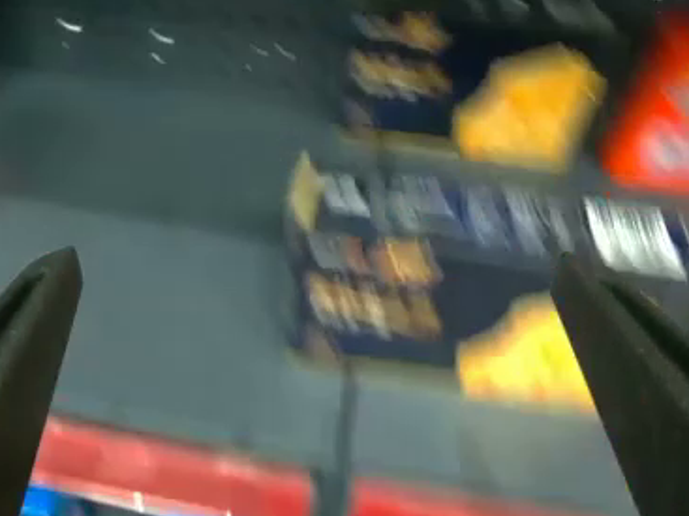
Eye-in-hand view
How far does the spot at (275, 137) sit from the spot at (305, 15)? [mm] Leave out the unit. 97
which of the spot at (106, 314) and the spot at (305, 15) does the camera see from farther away spot at (305, 15)
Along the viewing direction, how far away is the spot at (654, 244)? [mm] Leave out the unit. 262
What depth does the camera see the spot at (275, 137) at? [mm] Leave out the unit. 434
